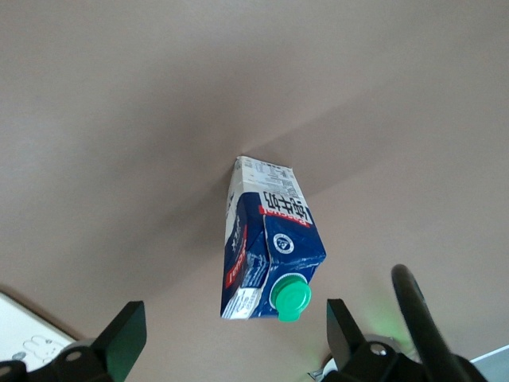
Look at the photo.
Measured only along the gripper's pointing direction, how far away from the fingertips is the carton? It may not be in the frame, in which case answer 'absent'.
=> Approximately 8.2 cm.
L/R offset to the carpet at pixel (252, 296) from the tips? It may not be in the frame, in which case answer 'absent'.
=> absent
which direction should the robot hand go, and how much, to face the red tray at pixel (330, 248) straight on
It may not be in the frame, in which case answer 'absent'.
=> absent
